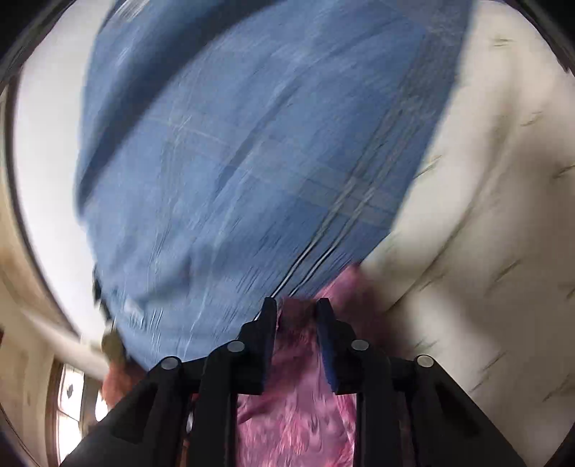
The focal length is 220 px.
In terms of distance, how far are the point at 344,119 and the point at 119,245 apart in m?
0.315

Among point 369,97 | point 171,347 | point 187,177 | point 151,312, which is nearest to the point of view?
point 369,97

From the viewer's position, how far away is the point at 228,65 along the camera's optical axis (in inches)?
4.37

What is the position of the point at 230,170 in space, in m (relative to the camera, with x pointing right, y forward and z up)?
(-0.045, 0.156, 0.055)

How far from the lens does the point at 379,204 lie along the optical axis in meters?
0.145

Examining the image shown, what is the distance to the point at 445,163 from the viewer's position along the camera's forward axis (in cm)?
10.3

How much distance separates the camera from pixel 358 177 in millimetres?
138

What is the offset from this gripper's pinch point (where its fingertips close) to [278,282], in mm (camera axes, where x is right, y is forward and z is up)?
(-12, 77, -1)

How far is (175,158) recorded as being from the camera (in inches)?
6.33

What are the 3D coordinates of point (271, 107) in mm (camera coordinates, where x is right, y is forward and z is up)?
(-12, 124, 88)

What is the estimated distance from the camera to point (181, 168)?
0.164 metres

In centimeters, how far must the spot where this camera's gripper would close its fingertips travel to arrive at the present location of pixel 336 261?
6.7

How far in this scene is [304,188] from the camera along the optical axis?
0.150 metres

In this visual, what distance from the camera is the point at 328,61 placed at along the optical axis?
0.098 metres

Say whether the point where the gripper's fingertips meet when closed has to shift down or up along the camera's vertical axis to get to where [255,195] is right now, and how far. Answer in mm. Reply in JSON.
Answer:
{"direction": "up", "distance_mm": 72}

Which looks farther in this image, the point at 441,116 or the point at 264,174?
the point at 264,174

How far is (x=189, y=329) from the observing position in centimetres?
31.1

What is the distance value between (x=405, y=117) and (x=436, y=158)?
0.032 metres

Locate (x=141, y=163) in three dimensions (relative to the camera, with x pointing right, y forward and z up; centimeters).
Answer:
(-14.7, 17.1, 7.8)

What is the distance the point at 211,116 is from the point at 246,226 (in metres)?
0.093

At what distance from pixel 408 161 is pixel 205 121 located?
146 millimetres

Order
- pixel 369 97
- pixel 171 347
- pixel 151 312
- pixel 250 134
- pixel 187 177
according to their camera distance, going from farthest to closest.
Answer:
1. pixel 171 347
2. pixel 151 312
3. pixel 187 177
4. pixel 250 134
5. pixel 369 97

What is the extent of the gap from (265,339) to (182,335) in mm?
332

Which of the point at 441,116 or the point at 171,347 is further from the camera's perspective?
the point at 171,347

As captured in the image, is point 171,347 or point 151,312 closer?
point 151,312

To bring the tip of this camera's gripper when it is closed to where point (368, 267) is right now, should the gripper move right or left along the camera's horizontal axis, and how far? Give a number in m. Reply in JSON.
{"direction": "right", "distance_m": 0.061}

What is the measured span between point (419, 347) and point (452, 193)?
0.312ft
